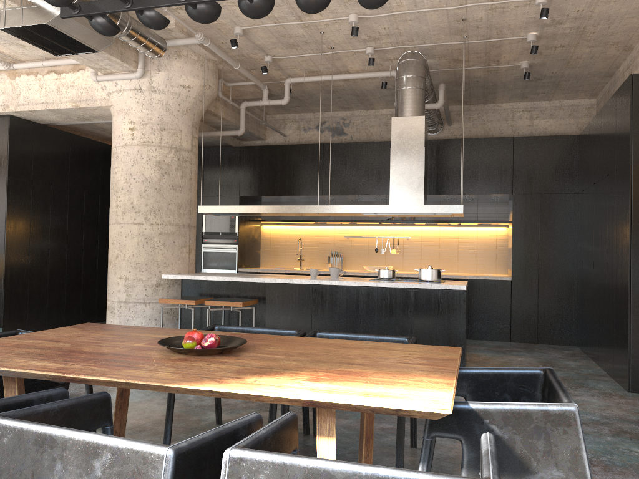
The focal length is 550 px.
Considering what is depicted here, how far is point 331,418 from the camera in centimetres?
208

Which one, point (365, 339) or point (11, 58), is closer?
point (365, 339)

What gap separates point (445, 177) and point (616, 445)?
5.24m

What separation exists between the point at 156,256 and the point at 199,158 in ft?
10.8

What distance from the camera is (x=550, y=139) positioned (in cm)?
802

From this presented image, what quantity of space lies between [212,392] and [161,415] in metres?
2.44

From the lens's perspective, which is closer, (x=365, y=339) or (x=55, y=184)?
(x=365, y=339)

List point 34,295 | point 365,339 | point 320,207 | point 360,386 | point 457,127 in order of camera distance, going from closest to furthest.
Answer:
point 360,386 → point 365,339 → point 320,207 → point 34,295 → point 457,127

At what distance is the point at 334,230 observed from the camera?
9909mm

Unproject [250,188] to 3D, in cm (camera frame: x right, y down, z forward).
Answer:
(-116, -85, 928)

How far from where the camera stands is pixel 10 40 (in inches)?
256

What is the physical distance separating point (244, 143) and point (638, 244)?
7.11 meters

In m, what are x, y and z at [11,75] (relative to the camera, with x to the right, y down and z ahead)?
(-4.05, -2.16, 7.28)

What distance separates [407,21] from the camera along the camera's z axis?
238 inches

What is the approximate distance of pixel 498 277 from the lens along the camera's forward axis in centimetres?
819

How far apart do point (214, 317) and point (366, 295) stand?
6.57 ft

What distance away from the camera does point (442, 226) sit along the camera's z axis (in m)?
9.39

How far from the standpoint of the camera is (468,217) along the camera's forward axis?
9.28 metres

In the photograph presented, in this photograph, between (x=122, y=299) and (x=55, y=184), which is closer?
(x=122, y=299)

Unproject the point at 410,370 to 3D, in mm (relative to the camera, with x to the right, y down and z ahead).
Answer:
(392, 565, 2391)

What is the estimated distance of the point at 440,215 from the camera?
20.1 ft

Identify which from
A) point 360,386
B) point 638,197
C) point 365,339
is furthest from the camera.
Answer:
point 638,197

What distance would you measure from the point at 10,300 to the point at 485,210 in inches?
286
